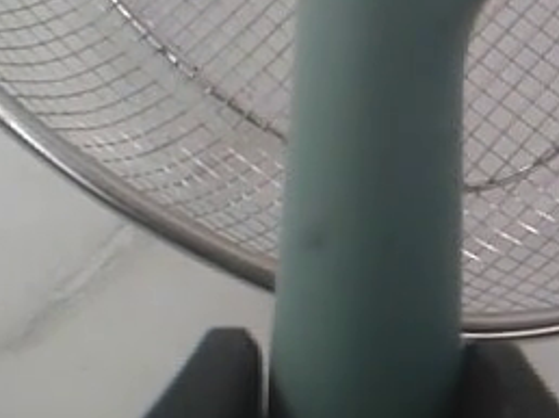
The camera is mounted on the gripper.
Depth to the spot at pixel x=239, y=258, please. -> 23.3 centimetres
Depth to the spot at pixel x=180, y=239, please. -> 23.6 centimetres
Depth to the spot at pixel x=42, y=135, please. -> 24.7 centimetres
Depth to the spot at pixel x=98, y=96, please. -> 30.3 centimetres
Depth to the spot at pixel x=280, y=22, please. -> 30.8 centimetres
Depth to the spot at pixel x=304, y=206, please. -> 10.6 centimetres
